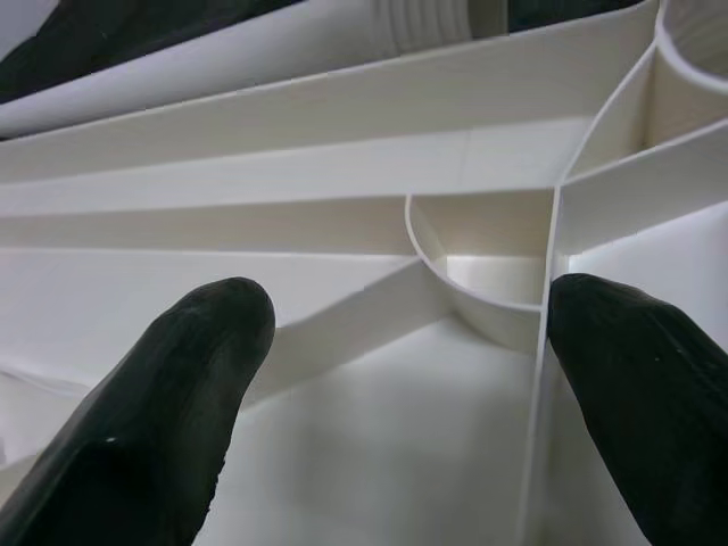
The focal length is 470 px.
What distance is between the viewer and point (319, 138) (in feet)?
0.64

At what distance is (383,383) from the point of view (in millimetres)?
139

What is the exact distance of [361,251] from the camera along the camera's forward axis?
6.17 inches

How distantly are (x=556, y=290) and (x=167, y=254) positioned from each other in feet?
0.57

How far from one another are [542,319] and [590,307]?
0.01m

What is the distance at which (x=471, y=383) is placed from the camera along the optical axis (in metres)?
0.12

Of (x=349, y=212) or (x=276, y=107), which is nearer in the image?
(x=349, y=212)

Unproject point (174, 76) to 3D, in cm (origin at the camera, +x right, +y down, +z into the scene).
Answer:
(-9.7, -9.4, 23.1)

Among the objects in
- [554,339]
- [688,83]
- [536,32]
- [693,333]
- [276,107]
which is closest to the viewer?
[693,333]

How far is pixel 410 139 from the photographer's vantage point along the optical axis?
0.19 meters

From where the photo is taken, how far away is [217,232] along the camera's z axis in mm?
189

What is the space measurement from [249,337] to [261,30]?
165 mm

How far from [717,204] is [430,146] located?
9.7cm

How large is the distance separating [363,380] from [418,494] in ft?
0.12

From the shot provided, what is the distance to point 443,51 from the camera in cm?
16.0

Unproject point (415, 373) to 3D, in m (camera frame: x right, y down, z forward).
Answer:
(0.015, 0.033, 0.135)

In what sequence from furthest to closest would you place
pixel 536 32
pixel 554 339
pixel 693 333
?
pixel 536 32 → pixel 554 339 → pixel 693 333

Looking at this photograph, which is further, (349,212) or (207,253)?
(207,253)

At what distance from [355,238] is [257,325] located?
7.1 cm

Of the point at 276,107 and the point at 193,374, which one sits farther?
the point at 276,107

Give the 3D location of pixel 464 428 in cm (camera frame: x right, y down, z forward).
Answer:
(2.6, 4.4, 11.8)

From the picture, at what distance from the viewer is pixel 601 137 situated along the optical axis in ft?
0.42

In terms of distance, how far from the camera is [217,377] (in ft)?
0.24
